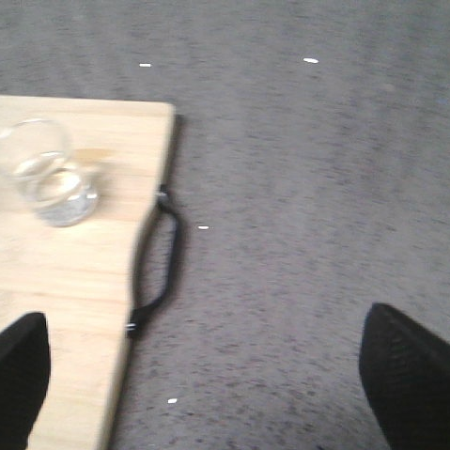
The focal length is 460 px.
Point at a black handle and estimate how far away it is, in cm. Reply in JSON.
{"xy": [143, 310], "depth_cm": 28.5}
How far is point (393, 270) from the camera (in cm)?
30.1
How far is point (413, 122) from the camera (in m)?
0.37
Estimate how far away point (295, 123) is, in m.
0.38
